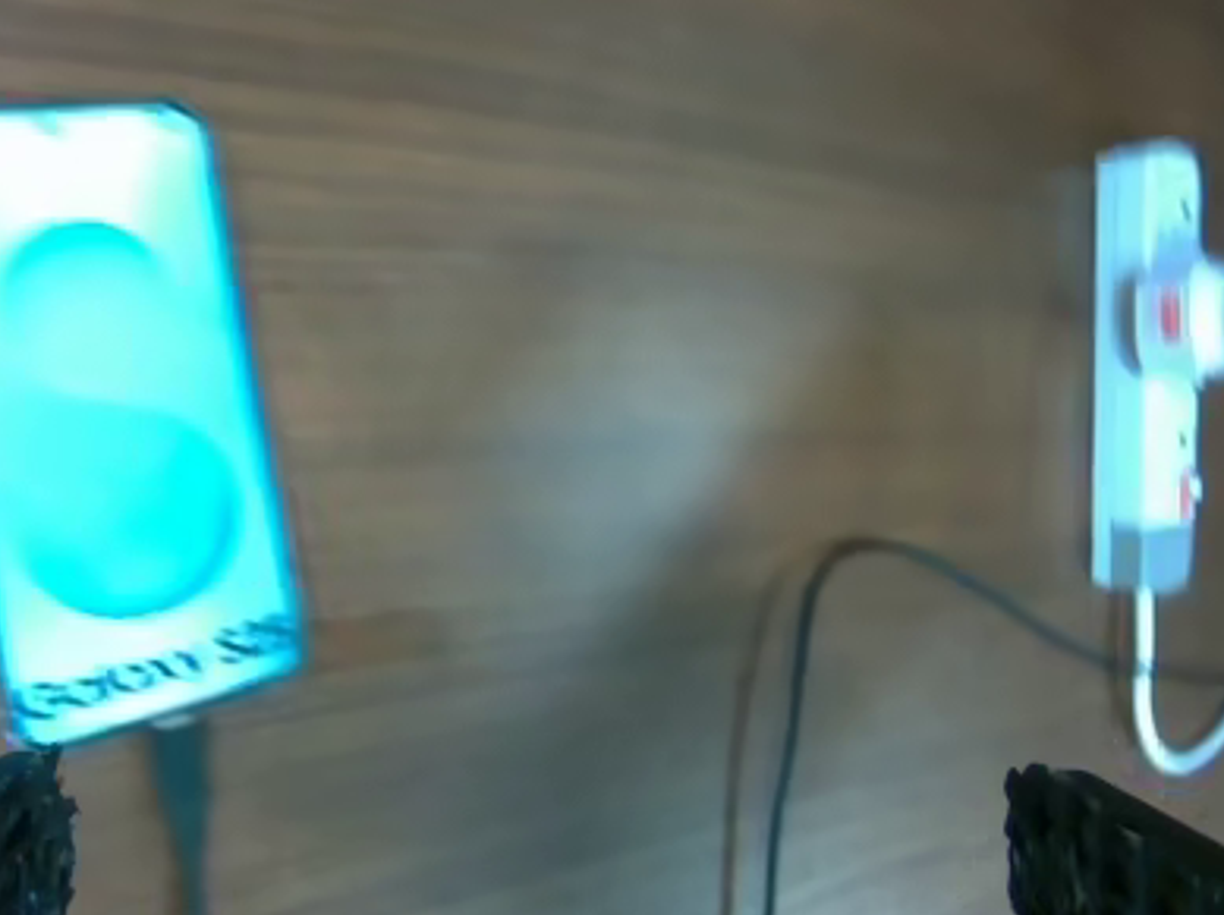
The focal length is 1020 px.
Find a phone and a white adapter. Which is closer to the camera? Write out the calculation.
Phone: pixel (45, 202), depth ≈ 23.0 cm
White adapter: pixel (1178, 306), depth ≈ 43.0 cm
Compare the depths: 23.0 < 43.0
Answer: phone
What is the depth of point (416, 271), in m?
0.288
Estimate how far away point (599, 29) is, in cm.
31.9
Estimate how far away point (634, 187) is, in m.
0.328
